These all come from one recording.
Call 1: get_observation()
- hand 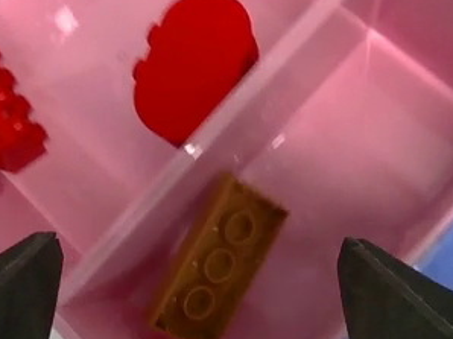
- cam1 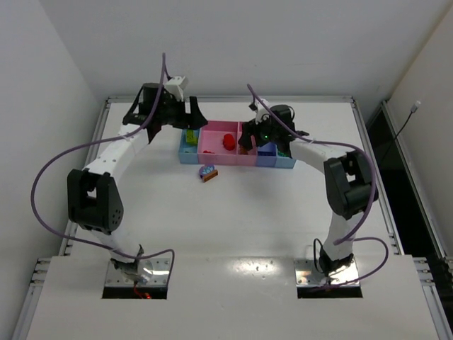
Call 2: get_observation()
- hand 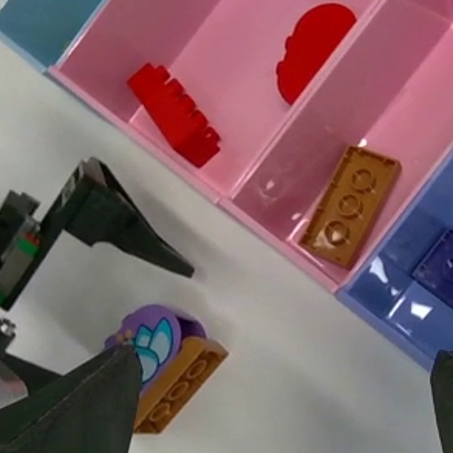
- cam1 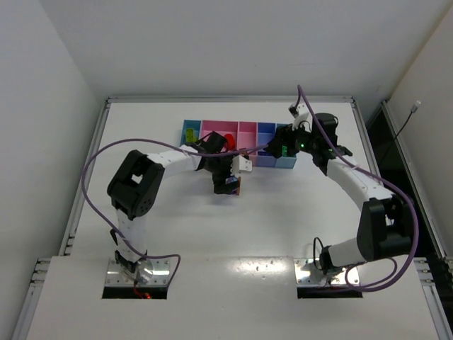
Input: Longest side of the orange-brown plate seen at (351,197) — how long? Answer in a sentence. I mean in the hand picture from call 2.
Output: The true length of the orange-brown plate seen at (351,197), not its pixel size, is 2.5 inches.
